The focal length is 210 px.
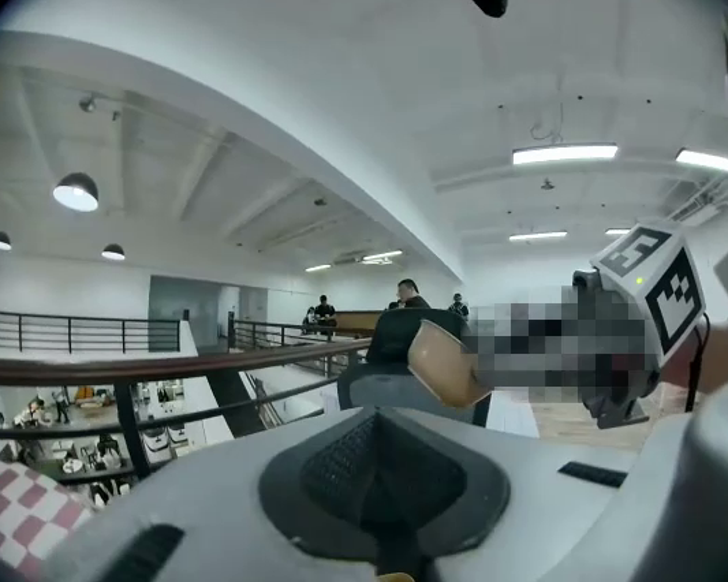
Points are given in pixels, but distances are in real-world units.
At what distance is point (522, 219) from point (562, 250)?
176.6 centimetres

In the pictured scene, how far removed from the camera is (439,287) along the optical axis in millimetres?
5877

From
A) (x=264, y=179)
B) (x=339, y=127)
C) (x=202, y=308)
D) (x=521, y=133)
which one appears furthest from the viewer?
(x=202, y=308)

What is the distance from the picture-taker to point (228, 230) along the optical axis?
225.70 inches

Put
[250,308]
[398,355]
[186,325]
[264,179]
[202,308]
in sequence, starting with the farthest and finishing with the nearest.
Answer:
[250,308] → [202,308] → [186,325] → [264,179] → [398,355]

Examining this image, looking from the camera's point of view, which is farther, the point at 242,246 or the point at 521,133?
the point at 242,246

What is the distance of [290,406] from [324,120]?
5.430 m

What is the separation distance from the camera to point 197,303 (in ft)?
18.988

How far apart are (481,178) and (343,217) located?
3258 mm

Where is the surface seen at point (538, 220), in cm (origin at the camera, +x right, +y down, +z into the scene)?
(436.7, -186.8, 418.5)

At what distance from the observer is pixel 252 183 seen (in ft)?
12.444

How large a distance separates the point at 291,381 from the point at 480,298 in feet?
17.636

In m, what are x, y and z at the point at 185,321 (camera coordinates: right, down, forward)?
(-5.343, 0.822, 5.150)

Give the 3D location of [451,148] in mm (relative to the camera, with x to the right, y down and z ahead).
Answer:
(1319, -2249, 2769)

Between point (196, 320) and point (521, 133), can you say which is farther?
point (196, 320)

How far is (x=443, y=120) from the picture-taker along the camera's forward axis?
2.311 metres

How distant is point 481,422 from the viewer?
56.7cm

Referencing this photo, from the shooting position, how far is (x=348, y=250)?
729.1 cm

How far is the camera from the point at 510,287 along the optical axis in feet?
16.696

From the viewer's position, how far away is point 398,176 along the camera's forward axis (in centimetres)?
223.2

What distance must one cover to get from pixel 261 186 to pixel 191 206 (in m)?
2.220

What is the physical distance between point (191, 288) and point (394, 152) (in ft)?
22.696
